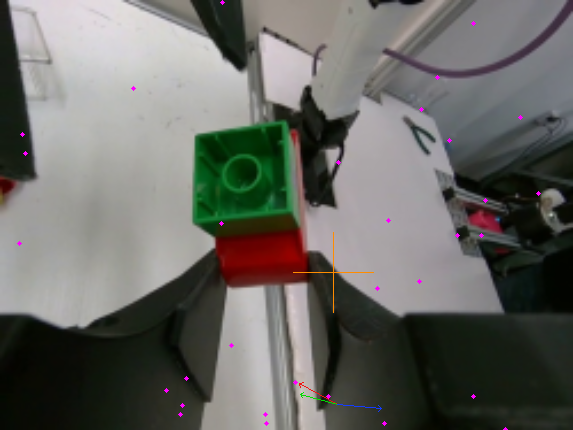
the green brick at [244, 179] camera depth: 12.4 cm
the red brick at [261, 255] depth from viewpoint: 12.6 cm
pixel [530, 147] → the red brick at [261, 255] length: 302.8 cm
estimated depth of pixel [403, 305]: 62.0 cm
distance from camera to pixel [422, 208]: 79.6 cm
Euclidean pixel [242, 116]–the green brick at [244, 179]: 51.5 cm
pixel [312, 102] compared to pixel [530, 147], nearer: pixel [312, 102]
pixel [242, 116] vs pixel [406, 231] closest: pixel [242, 116]
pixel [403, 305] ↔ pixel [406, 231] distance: 17.1 cm
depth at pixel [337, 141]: 55.5 cm
